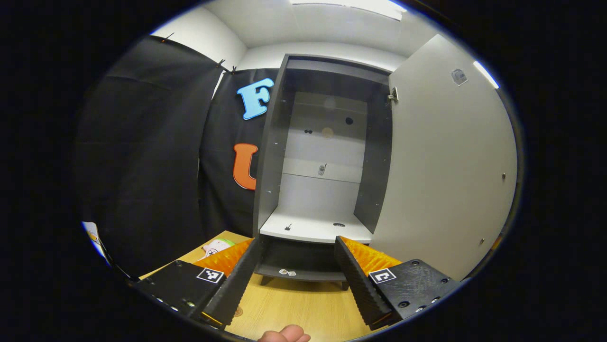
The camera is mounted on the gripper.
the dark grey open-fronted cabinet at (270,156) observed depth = 0.400 m
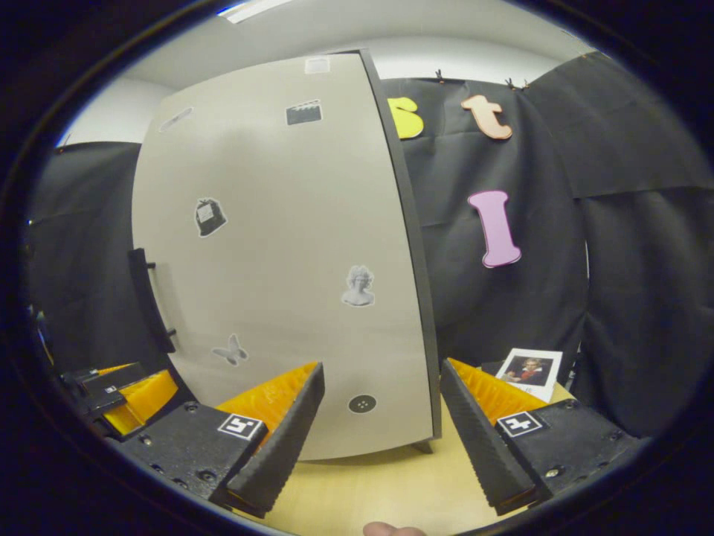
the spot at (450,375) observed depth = 0.116 m
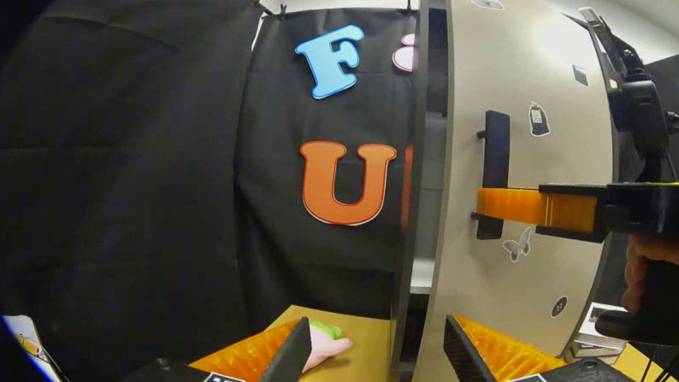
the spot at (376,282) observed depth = 0.749 m
